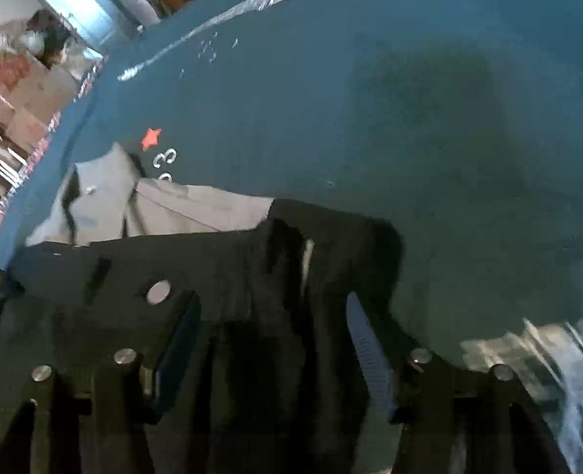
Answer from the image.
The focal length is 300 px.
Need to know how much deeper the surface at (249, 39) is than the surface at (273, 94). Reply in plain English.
8.0 cm.

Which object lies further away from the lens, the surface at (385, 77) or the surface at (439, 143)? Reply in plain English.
The surface at (385, 77) is further away.

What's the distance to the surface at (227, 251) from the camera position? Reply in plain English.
Maybe 15.2 cm.

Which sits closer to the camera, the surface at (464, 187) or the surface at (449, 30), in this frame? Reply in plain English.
The surface at (464, 187) is closest.

